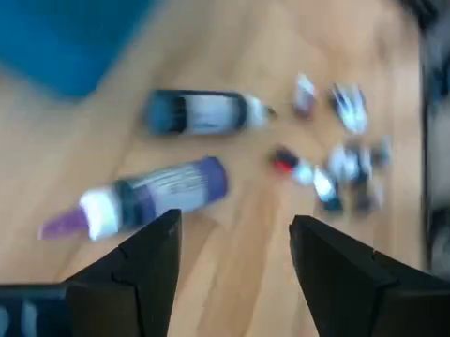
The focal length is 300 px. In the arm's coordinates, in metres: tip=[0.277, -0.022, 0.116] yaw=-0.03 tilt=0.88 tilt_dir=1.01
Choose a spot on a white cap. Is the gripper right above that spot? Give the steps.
White cap: at (98, 201)
Where the gripper would land: (139, 253)
Error right in the picture: about -0.035 m
Error up in the picture: about 0.024 m
Picture right, in the arm's axes = (cos(yaw), sin(yaw)) = (cos(-0.03), sin(-0.03)) = (1.000, -0.030)
Picture up, in the arm's axes = (-sin(yaw), cos(yaw)) = (0.030, 1.000)
Move = error right * picture right + error up * picture up = -0.035 * (1.000, -0.030) + 0.024 * (0.030, 1.000) = (-0.034, 0.025) m
Goal = tip + move = (0.277, -0.022) + (-0.034, 0.025) = (0.243, 0.003) m
Length of the move = sqrt((-0.034)^2 + 0.025^2) = 0.042 m
Lined up (within 0.02 m)? 0.042 >= 0.02, so no
